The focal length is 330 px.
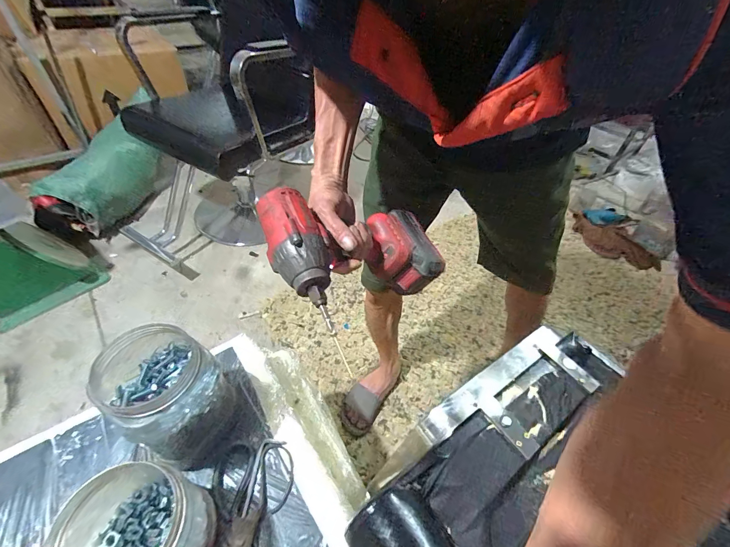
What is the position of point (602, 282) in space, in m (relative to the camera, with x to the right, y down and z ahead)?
(0.991, 0.037, 1.378)

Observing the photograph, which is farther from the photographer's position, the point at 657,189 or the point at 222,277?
the point at 657,189

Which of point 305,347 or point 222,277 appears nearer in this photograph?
point 305,347

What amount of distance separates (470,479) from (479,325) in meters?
0.87

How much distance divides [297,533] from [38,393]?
109.8 cm

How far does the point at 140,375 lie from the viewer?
0.45m

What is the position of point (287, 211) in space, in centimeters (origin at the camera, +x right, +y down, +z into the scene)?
(-8.2, -6.5, 35.0)

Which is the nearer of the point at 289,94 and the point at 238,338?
the point at 238,338

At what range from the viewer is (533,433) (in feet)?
1.58

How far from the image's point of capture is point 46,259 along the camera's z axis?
44.07 inches

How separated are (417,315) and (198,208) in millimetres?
1139

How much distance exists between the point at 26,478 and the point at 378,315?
2.132 ft

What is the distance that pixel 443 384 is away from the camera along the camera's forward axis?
1063 mm

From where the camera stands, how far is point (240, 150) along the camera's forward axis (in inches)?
45.74

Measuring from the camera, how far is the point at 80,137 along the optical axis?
1495 mm

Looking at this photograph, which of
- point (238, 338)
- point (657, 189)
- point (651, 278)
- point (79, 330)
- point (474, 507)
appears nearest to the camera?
point (474, 507)

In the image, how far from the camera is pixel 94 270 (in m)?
1.29

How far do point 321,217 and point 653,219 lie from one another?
79.86 inches

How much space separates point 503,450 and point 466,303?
89.5 cm

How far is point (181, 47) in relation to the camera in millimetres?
2165

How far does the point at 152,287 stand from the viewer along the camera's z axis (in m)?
1.28

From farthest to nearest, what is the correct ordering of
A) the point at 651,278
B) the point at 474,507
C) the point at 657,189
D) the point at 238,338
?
1. the point at 657,189
2. the point at 651,278
3. the point at 238,338
4. the point at 474,507

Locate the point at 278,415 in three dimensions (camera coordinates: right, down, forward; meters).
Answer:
(-0.136, 0.224, 0.521)
